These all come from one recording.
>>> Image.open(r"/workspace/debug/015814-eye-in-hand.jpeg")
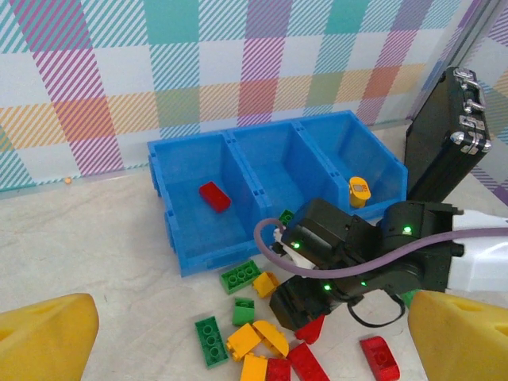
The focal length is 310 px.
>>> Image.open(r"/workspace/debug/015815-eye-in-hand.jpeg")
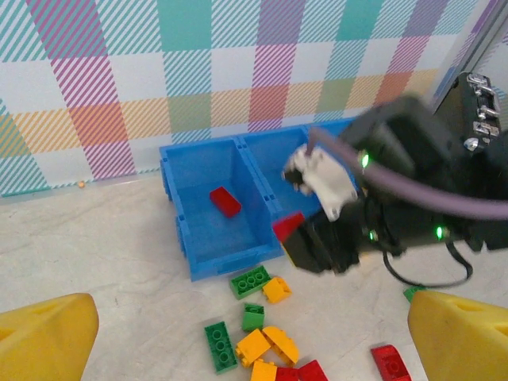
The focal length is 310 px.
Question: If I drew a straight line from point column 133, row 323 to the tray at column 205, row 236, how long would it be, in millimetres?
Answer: 190 mm.

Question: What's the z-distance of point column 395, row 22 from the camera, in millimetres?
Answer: 660 mm.

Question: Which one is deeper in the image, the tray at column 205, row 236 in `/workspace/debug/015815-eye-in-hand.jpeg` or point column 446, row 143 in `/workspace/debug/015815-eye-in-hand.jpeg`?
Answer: The tray at column 205, row 236 in `/workspace/debug/015815-eye-in-hand.jpeg`.

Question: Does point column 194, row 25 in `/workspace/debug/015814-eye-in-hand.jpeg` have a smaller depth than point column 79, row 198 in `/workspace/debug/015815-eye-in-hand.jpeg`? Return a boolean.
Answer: True

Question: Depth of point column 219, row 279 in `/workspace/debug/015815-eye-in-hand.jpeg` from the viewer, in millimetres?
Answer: 535 mm.

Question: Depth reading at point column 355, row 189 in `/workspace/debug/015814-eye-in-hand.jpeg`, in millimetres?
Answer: 659 mm.

